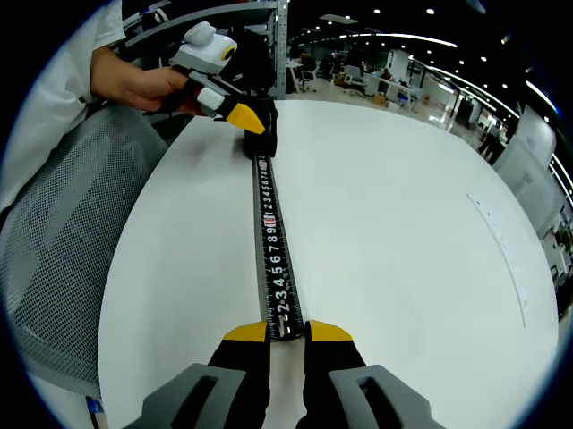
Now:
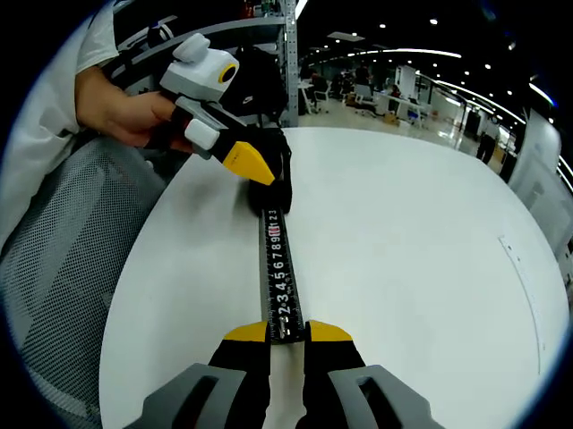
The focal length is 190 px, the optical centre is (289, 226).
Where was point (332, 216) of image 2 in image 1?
[312, 161]
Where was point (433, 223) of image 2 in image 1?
[400, 172]
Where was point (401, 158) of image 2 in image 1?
[377, 126]
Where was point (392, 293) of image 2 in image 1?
[360, 211]
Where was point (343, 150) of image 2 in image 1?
[324, 118]
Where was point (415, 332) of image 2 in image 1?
[383, 241]
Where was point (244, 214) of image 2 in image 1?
[240, 160]
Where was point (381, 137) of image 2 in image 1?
[362, 110]
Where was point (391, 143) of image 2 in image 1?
[370, 115]
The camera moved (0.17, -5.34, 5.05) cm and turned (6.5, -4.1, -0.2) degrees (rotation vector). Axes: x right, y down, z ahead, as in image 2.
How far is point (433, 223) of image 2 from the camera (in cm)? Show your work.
In image 1: (400, 172)
Lens distortion: too large to triangulate
Depth by eye ≈ 20.3 cm
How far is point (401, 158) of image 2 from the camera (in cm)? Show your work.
In image 1: (377, 126)
Lens distortion: too large to triangulate
Depth by eye ≈ 35.3 cm
